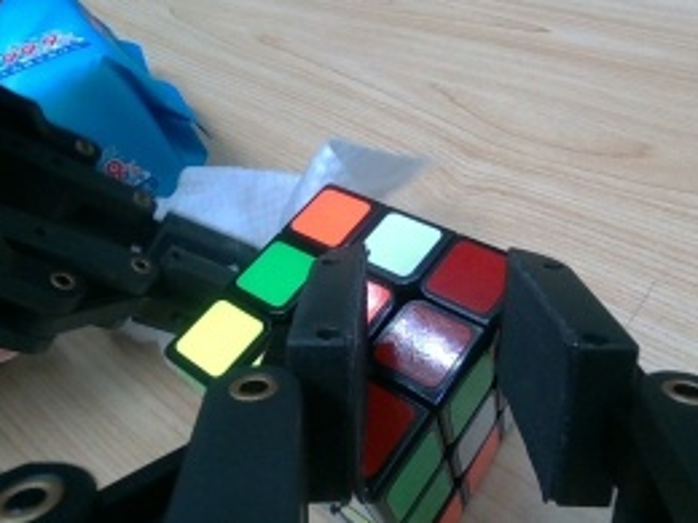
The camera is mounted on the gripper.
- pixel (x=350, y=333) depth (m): 0.071
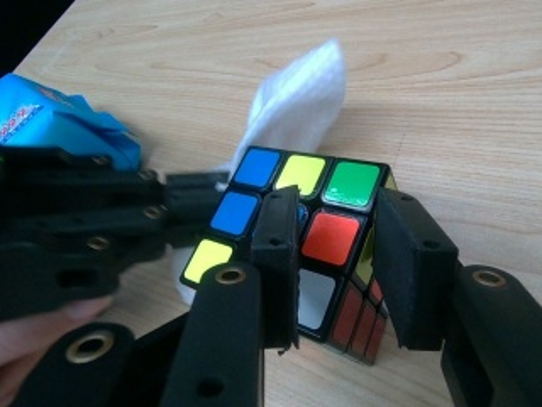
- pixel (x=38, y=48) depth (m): 0.504
